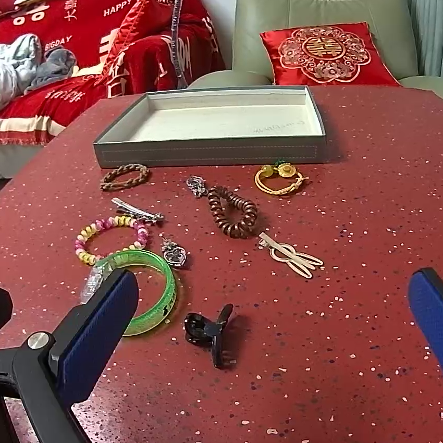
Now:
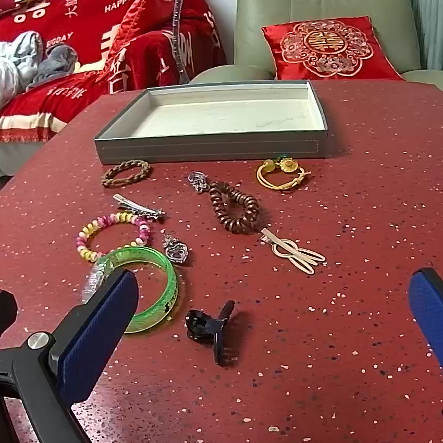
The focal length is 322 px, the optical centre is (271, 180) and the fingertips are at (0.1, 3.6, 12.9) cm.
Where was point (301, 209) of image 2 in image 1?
[300, 214]
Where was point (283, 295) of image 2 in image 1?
[282, 299]
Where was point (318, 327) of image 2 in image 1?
[316, 330]
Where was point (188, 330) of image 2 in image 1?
[187, 333]
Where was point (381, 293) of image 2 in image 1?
[379, 297]
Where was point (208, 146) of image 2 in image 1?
[206, 150]
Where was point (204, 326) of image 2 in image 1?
[203, 329]
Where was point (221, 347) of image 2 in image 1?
[220, 351]
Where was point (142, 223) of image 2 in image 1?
[140, 227]
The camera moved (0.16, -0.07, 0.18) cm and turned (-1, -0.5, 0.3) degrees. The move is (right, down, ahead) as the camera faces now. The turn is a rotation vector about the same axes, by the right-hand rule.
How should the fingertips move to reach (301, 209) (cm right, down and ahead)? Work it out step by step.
Match in image 1: (300, 214)
Lens distortion: small
With the camera's turn undone = (300, 214) rotated by (1, 0.5, -0.3) degrees = (303, 208)
Disparity in x = 303 - 301 = 2 px, too small to triangulate
Depth ≈ 29.8 cm
Right of the camera = (x - centre x) * depth / focal length = (301 - 271) * 29.8 / 322 = 2.8 cm
Down from the camera = (y - centre y) * depth / focal length = (209 - 180) * 29.8 / 322 = 2.7 cm
Offset = (right, down, depth) - fingertips = (2.8, 2.7, 29.8) - (0.1, 3.6, 12.9) = (2.7, -0.9, 16.9) cm
Between the fingers? no
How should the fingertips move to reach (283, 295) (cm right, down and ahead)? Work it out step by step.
Match in image 1: (282, 299)
Lens distortion: small
With the camera's turn undone = (282, 299) rotated by (1, 0.5, -0.3) degrees = (285, 293)
Disparity in x = 285 - 283 = 2 px, too small to triangulate
Depth ≈ 21.8 cm
Right of the camera ≈ 0.9 cm
Down from the camera ≈ 8.1 cm
Offset = (right, down, depth) - fingertips = (0.9, 8.1, 21.8) - (0.1, 3.6, 12.9) = (0.8, 4.5, 8.9) cm
Between the fingers? no
